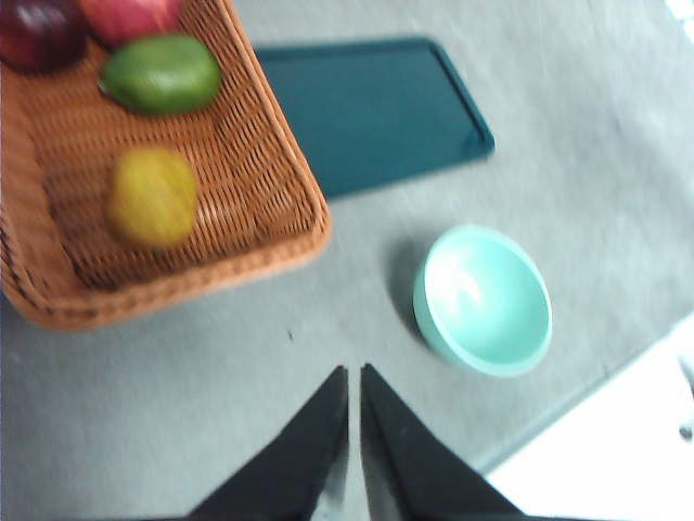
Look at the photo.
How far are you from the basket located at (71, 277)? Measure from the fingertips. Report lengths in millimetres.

roughly 262 mm

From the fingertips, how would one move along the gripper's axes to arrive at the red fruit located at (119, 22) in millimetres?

left: 167 mm, up: 107 mm, forward: 280 mm

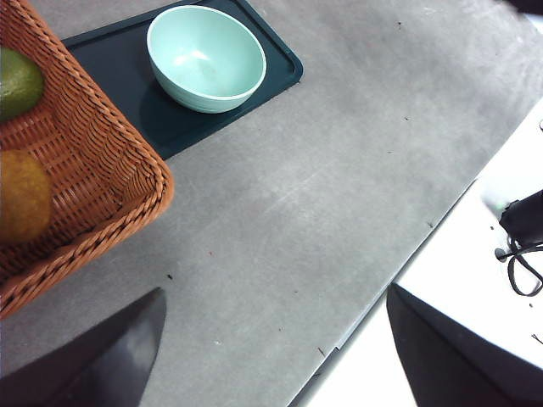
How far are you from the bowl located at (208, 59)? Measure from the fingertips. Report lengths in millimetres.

roughly 392 mm

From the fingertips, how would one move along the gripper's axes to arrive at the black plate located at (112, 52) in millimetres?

left: 179 mm, up: 78 mm, forward: 341 mm

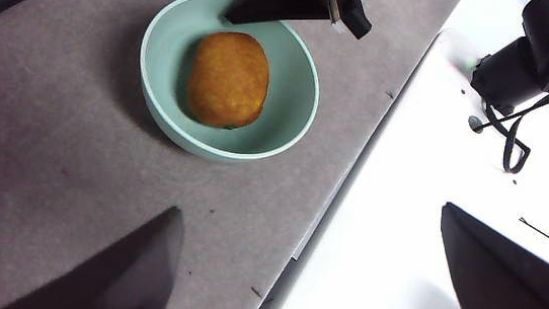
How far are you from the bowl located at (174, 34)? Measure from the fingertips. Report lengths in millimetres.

roughly 232 mm

